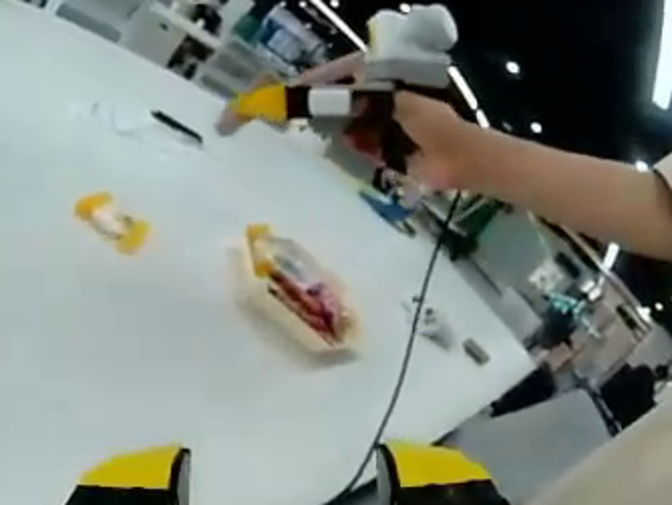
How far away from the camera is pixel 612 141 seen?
3.87 m

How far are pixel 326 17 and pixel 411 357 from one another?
19.415 feet

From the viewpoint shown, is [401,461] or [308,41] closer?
[401,461]

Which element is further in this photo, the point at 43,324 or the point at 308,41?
the point at 308,41

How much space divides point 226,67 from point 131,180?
288.1cm

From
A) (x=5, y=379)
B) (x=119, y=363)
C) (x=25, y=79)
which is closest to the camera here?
(x=5, y=379)

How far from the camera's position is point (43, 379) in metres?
0.22

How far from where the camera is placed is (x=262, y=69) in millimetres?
3204

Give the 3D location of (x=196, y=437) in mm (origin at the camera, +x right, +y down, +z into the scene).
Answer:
(-100, 138, 284)

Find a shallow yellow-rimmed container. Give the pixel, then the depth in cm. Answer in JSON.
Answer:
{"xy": [300, 296], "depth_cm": 54.8}

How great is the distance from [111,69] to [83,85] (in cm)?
21.6

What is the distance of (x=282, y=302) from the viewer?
19.79 inches

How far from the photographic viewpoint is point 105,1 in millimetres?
1584

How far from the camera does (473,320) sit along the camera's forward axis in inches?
54.89

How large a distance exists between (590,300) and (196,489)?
5.77 metres

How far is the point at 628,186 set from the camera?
0.34m

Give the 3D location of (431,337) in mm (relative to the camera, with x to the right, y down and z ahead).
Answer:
(209, 181, 898)

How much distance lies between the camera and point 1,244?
10.31 inches
